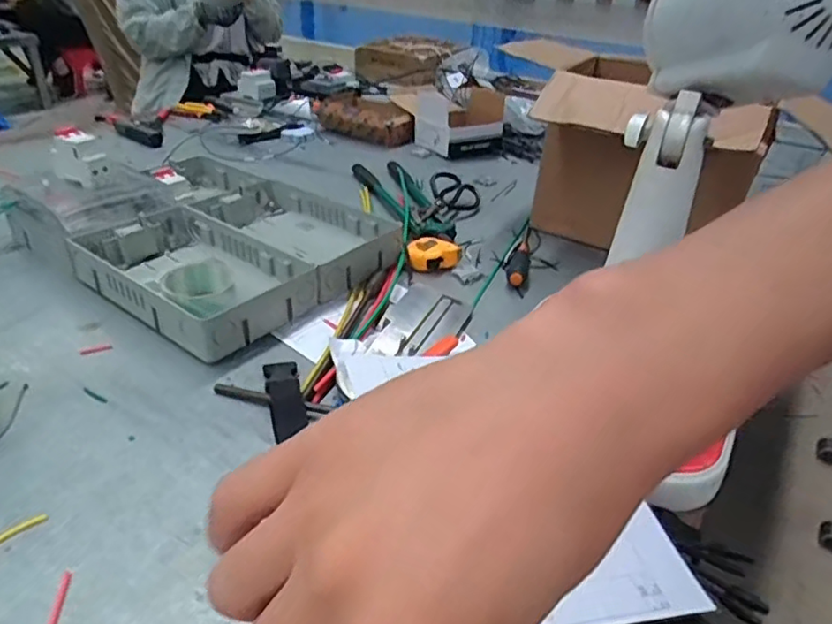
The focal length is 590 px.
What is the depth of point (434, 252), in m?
0.884
